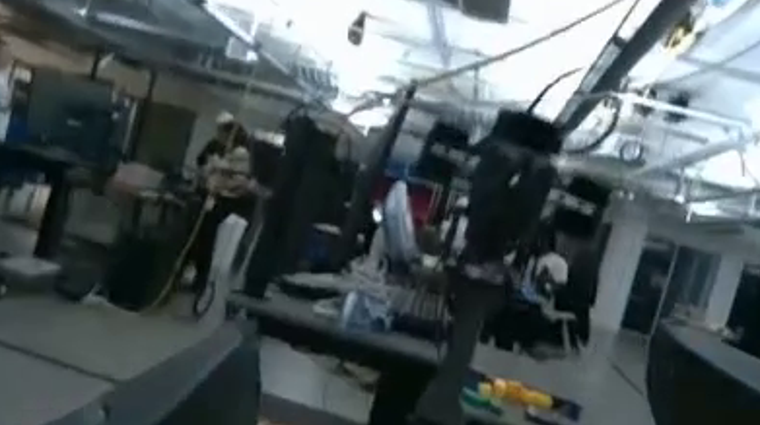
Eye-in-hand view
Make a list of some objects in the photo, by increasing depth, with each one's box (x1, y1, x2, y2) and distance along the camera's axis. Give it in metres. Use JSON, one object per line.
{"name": "yellow tool", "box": [478, 378, 554, 411], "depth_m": 1.462}
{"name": "black computer monitor", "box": [25, 72, 124, 163], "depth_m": 4.650}
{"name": "white column", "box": [704, 254, 744, 326], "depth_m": 4.803}

